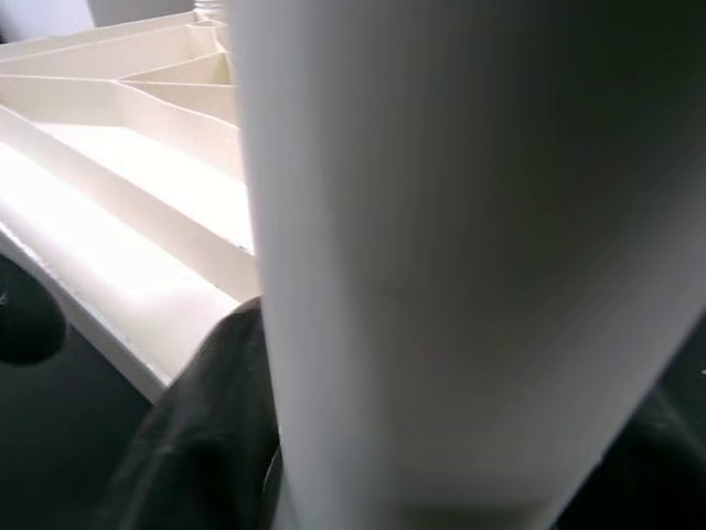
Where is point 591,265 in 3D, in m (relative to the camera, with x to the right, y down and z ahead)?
(0.026, 0.001, 0.047)

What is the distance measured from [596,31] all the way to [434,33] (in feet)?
0.04

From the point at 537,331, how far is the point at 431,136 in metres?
0.03

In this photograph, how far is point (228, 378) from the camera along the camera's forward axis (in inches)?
2.46

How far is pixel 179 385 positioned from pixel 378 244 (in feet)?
0.12

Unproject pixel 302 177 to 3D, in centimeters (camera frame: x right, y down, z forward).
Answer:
(-0.5, -0.9, 4.8)

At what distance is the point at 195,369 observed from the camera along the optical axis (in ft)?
0.21

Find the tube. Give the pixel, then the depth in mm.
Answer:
[463,253], 46 mm

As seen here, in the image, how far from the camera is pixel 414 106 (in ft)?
0.14

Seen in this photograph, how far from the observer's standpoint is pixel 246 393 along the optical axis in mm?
61

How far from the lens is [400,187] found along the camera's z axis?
0.04m

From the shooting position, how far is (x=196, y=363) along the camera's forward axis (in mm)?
65

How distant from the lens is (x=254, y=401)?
6.1 centimetres

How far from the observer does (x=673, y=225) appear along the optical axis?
0.05 metres
